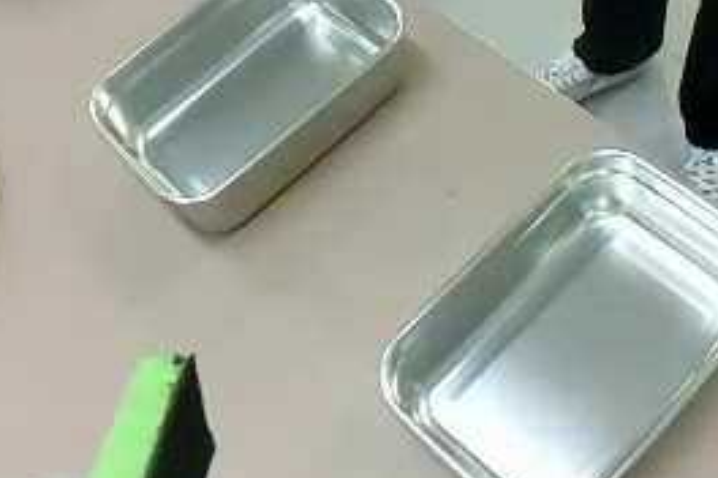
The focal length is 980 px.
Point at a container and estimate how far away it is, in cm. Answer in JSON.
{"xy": [561, 351], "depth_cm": 51.1}
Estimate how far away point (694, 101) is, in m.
1.42
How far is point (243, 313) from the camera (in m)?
0.55
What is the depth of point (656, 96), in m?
1.64
